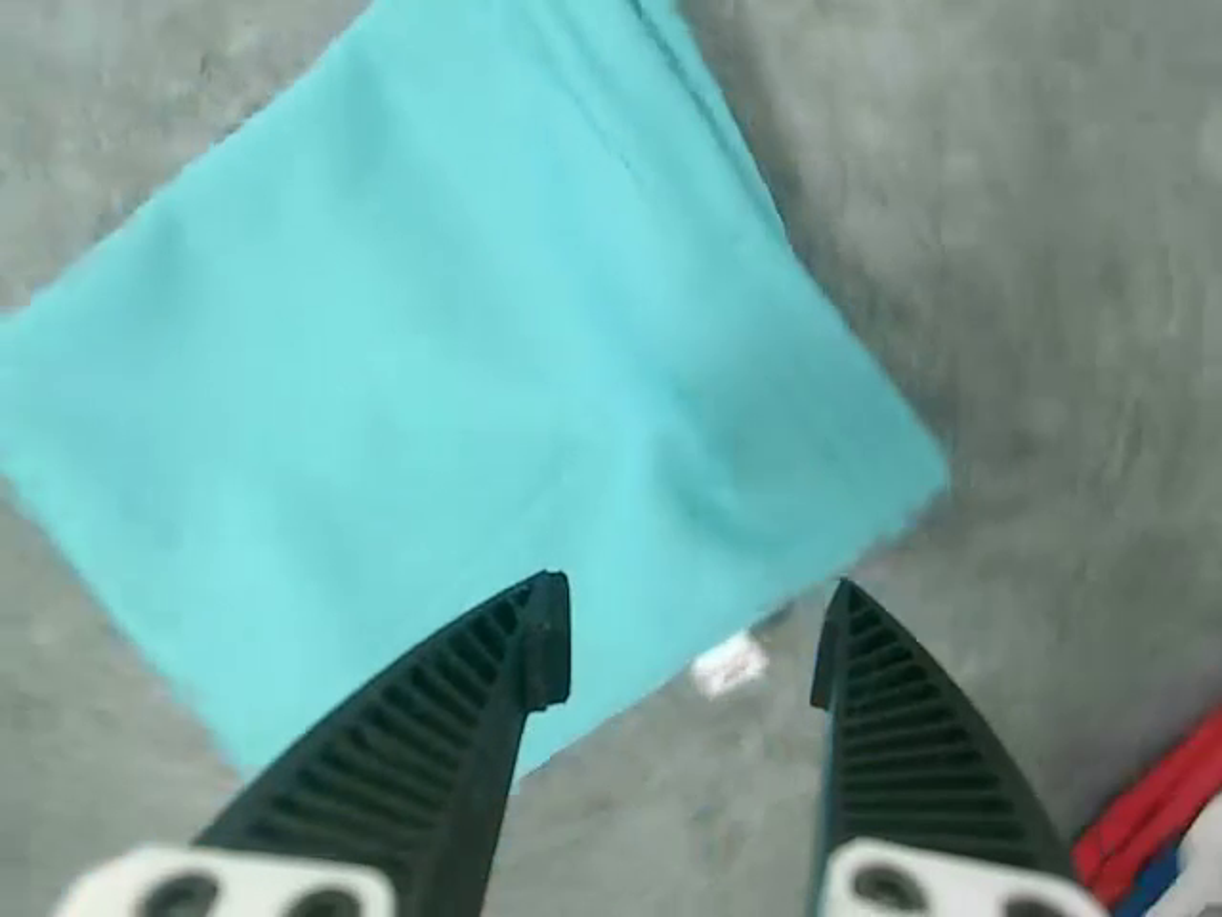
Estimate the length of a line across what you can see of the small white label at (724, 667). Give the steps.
Real size ~ 1.8 cm
Edges: (695, 682), (761, 649)
Apparent size = sqrt((761 - 695)**2 + (682 - 649)**2) = 74 px
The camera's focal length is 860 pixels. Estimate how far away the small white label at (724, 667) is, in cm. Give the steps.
Depth = focal length * real size / apparent size = 860 * 1.8 / 74 = 20.9 cm
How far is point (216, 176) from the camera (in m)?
0.194
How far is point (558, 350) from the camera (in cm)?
20.0
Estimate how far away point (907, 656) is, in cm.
11.1
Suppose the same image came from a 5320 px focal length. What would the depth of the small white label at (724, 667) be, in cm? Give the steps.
Depth = focal length * real size / apparent size = 5320 * 1.8 / 74 = 129.4 cm
